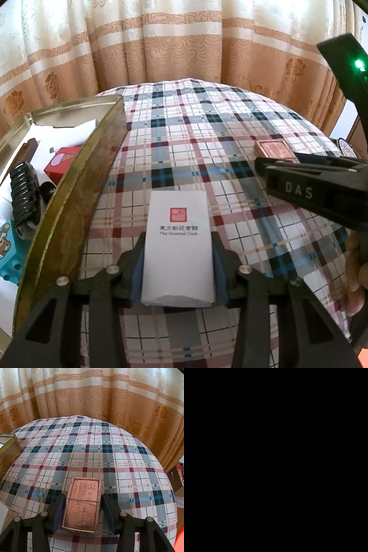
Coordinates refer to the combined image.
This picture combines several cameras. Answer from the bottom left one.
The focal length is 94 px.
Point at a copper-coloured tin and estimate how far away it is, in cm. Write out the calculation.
Location: (83, 503)
Opposite edges: (65, 502), (99, 506)
Apparent size = √((99 − 65)² + (506 − 502)²) = 34 px
True size ≈ 4.0 cm
Depth = focal length × true size ÷ apparent size = 94 × 4.0 ÷ 34 = 11.1 cm
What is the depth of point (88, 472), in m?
0.152
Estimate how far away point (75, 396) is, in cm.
26.8
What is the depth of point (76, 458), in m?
0.172
